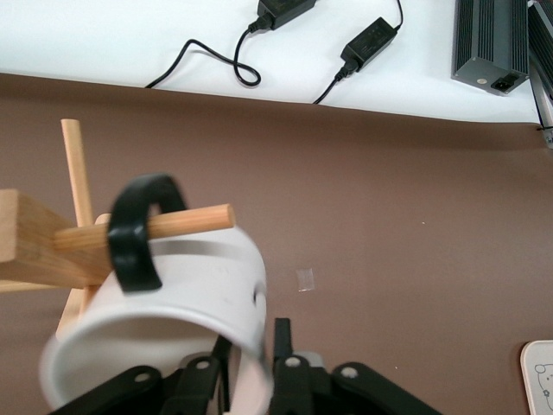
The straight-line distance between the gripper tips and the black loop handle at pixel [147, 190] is 88 mm.
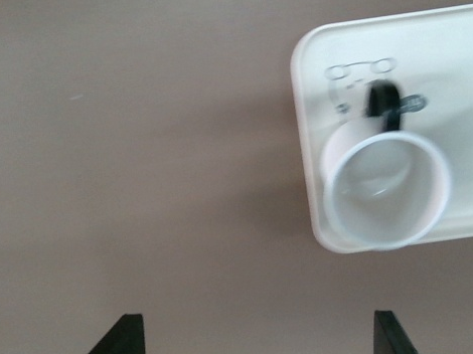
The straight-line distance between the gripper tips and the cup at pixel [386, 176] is 248 mm.
